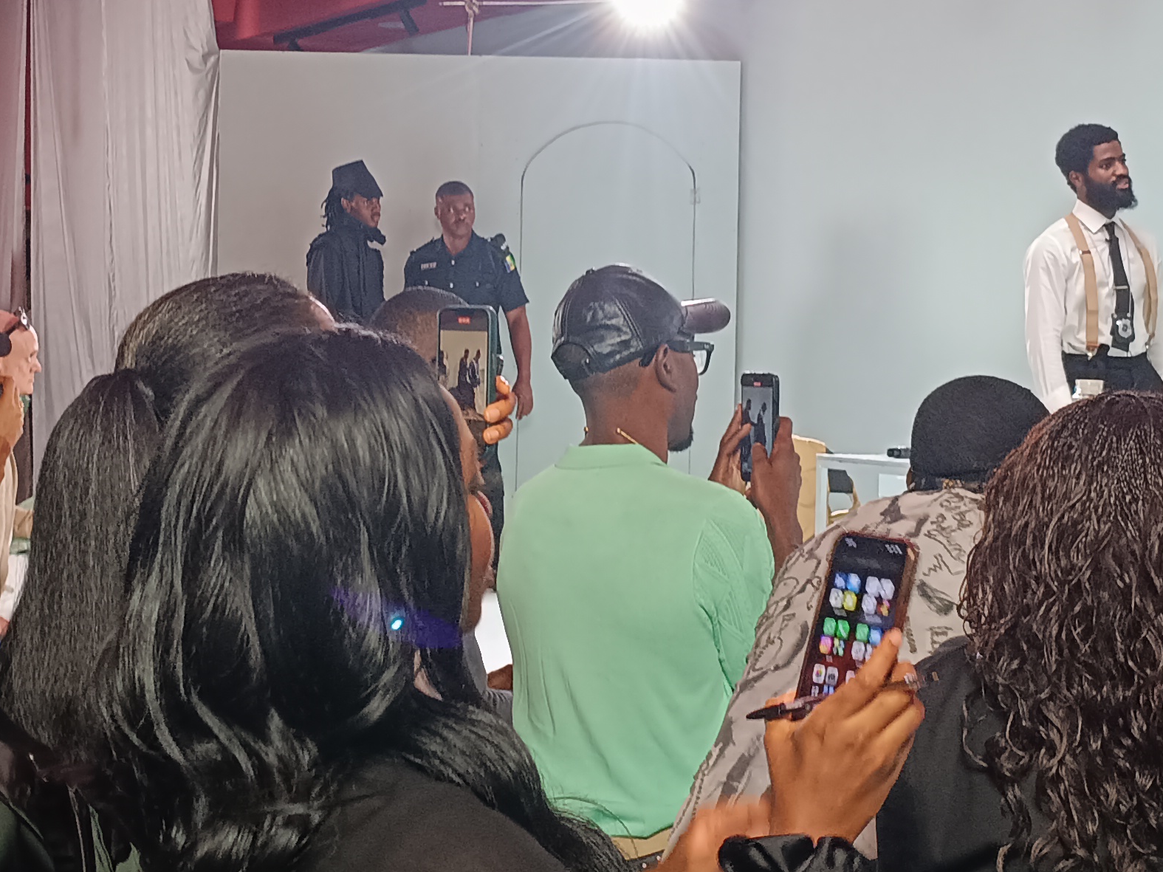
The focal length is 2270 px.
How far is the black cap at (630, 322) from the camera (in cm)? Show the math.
Edges: (551, 359), (726, 306)
True span ≈ 24.1 cm
Apparent span = √((726 - 551)² + (359 - 306)²) = 183 px
Depth = focal length × true span / apparent span = 2270 × 24.1 / 183 = 298.9 cm
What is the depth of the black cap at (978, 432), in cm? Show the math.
Edges: (915, 413), (1048, 413)
True span ≈ 16.0 cm
Apparent span = 1048 - 915 = 133 px
Depth = focal length × true span / apparent span = 2270 × 16.0 / 133 = 273.1 cm
